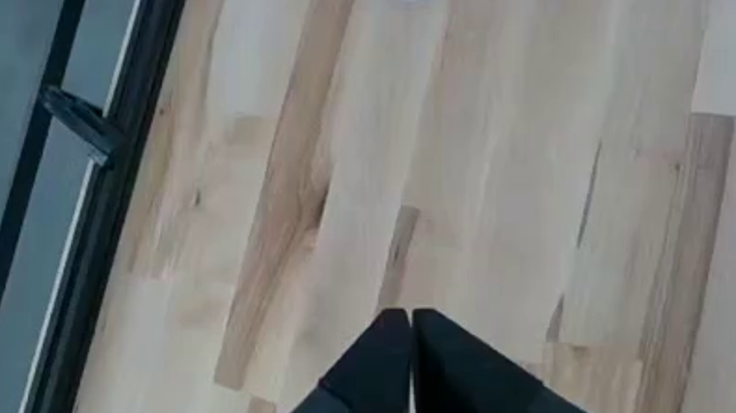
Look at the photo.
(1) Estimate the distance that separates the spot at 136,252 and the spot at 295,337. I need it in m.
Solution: 0.130 m
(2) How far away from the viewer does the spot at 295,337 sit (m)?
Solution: 0.332 m
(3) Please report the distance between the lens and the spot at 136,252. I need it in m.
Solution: 0.388 m
